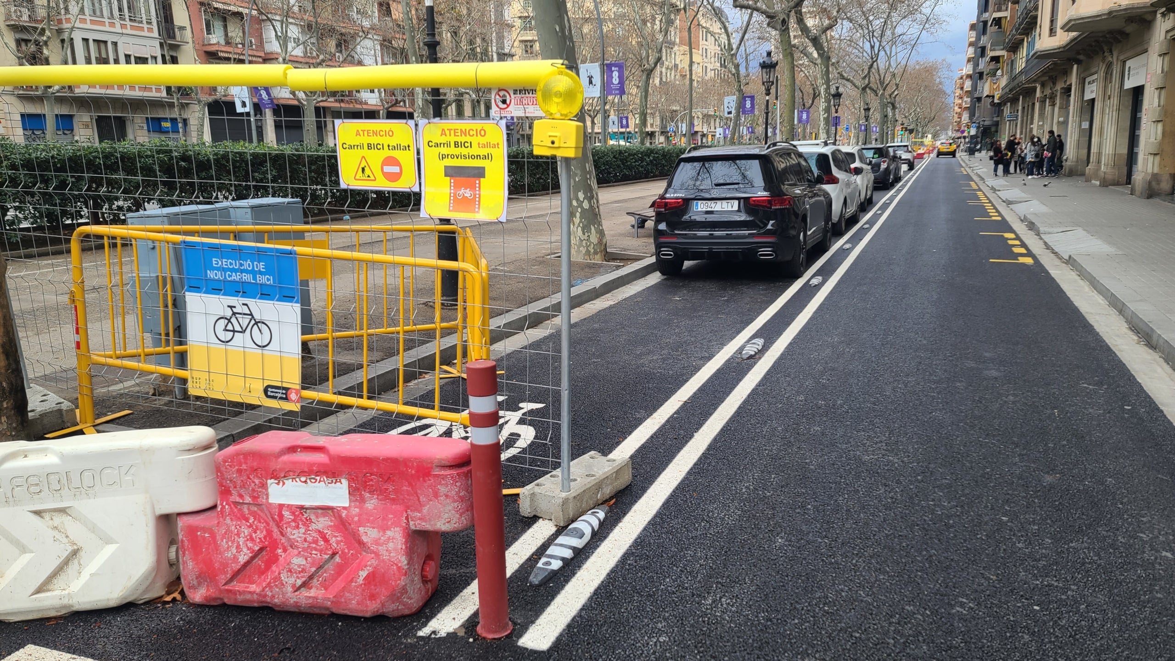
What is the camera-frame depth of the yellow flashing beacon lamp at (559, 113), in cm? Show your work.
Edge pixels: (562, 65), (558, 156)
Actual span across the line of sight ~ 37.4 cm
Span in the image = sqrt((562 - 558)**2 + (156 - 65)**2) = 91 px
Focal length ~ 820 px
Depth = focal length * actual span / span in the image = 820 * 37.4 / 91 = 337.0 cm
